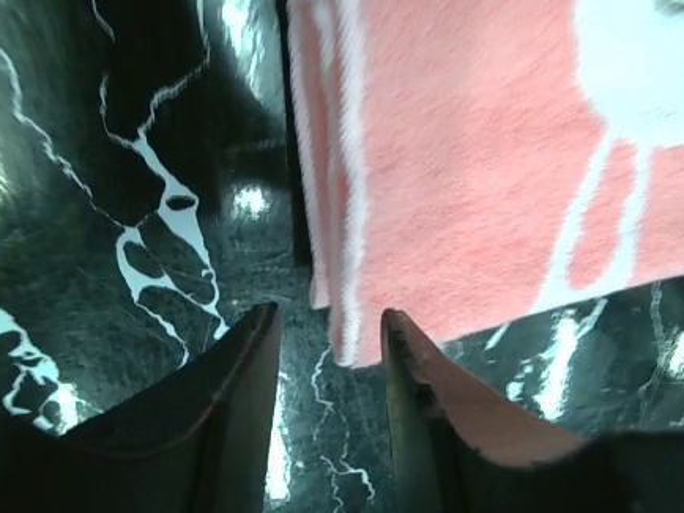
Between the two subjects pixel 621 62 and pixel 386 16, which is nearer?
pixel 386 16

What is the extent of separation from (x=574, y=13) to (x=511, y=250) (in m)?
0.067

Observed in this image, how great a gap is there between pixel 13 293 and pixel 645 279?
0.194 m

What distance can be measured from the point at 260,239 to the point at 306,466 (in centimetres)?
10.5

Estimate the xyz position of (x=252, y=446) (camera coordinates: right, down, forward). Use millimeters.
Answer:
(-18, 38, 123)

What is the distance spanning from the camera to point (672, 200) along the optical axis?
0.638ft

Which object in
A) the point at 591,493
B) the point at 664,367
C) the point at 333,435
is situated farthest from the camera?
the point at 664,367

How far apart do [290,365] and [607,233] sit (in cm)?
11.0

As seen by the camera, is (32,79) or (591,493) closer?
(591,493)

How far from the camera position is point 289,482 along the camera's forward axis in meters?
0.238

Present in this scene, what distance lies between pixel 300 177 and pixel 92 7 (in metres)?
0.066

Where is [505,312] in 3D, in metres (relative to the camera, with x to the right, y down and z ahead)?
(0.051, 0.017, 0.192)

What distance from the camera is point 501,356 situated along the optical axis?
24.3 cm

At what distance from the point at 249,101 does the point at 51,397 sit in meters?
0.105

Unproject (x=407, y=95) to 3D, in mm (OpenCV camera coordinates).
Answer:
(15, -36, 138)

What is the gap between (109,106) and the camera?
0.143m

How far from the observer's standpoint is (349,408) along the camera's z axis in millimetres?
228

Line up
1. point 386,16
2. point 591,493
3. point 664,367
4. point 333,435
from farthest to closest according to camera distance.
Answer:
point 664,367 → point 333,435 → point 386,16 → point 591,493

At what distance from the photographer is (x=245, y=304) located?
18.7 cm

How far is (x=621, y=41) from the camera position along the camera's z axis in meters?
0.154

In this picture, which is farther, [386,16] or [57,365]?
[57,365]

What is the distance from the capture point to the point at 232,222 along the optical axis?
0.170m

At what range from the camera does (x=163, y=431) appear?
74 millimetres
